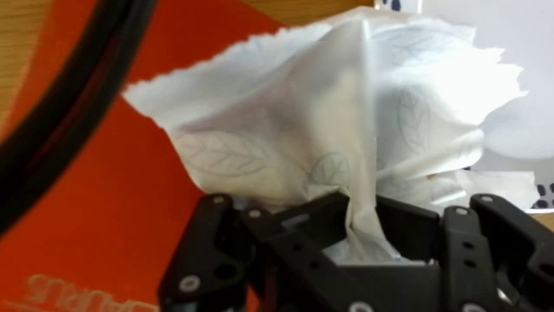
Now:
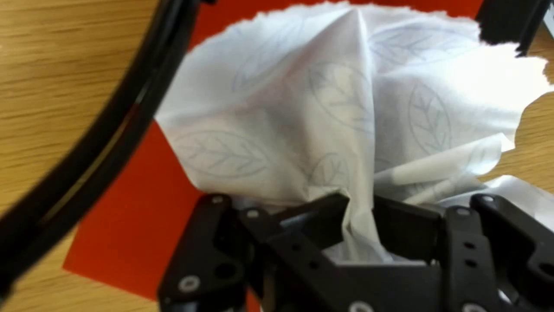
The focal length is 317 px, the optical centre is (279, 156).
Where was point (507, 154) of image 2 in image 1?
hidden
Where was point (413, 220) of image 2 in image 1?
on the gripper
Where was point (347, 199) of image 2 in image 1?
moved
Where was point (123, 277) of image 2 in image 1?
out of view
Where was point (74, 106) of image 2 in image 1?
out of view
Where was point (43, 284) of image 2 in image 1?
out of view
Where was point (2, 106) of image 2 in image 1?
out of view
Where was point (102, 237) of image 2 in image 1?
out of view
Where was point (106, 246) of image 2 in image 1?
out of view
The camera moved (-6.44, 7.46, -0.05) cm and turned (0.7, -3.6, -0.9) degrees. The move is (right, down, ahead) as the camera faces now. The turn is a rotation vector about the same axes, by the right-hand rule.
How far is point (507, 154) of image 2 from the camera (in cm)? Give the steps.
In image 1: hidden, so can't triangulate
Depth by eye ≈ 21.2 cm
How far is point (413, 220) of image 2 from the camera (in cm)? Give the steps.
In image 1: it moves with the camera, so can't triangulate
Depth by eye ≈ 12.4 cm
